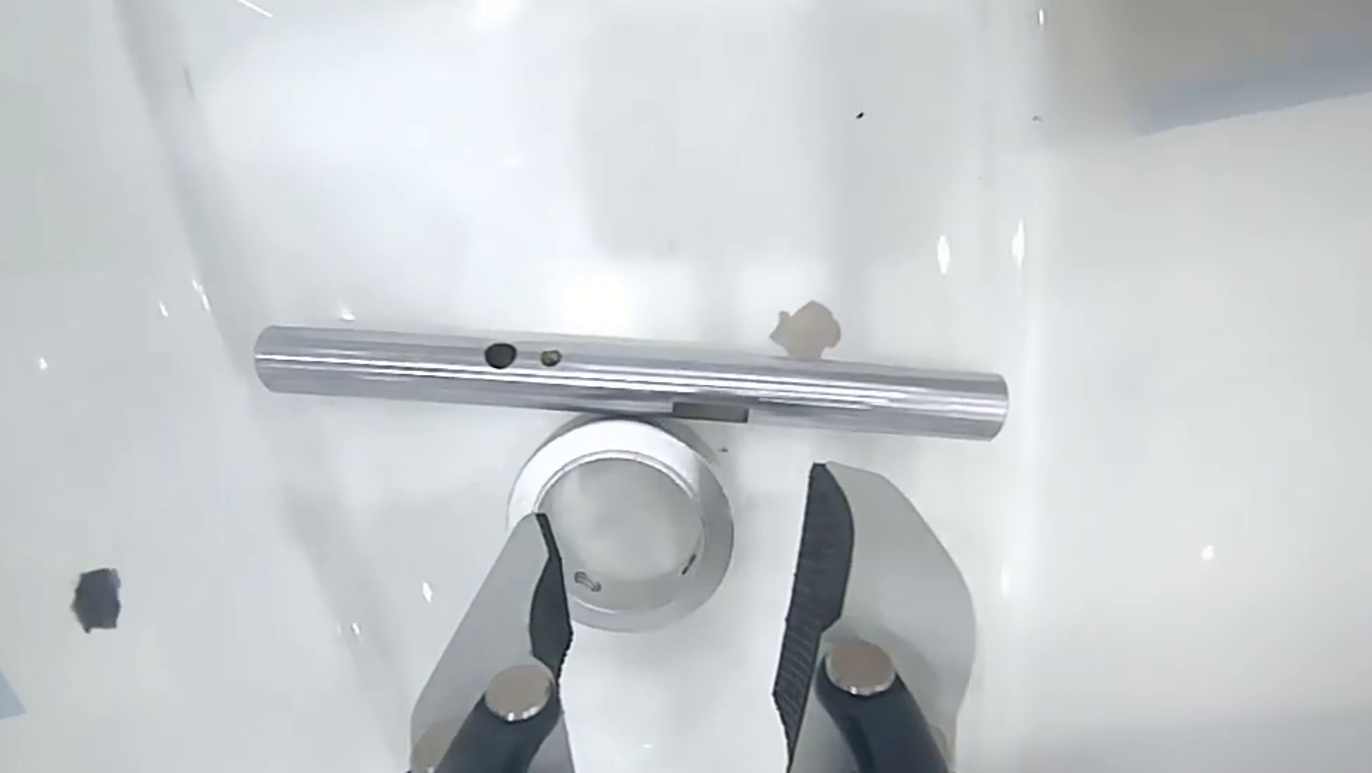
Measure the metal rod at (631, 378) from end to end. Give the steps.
Actual span ≈ 16.5 cm
Opposite edges: (253, 355), (1007, 402)
Span in pixels = √((1007 - 253)² + (402 - 355)²) = 755 px
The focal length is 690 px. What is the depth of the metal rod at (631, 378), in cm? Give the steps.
Distance = focal length × actual span / span in pixels = 690 × 16.5 / 755 = 15.1 cm
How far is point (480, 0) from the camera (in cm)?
12.9
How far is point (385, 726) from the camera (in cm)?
19.4
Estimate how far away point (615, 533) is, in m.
0.168
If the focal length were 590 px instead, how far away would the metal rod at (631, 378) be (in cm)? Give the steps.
Distance = focal length × actual span / span in pixels = 590 × 16.5 / 755 = 12.9 cm
